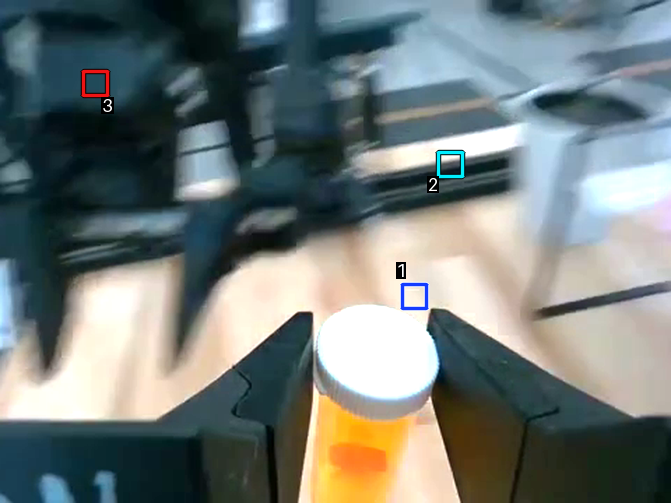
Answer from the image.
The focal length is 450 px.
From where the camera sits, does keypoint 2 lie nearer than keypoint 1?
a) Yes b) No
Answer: b) No
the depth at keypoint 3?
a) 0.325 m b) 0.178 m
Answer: b) 0.178 m
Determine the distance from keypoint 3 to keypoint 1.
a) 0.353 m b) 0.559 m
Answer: a) 0.353 m
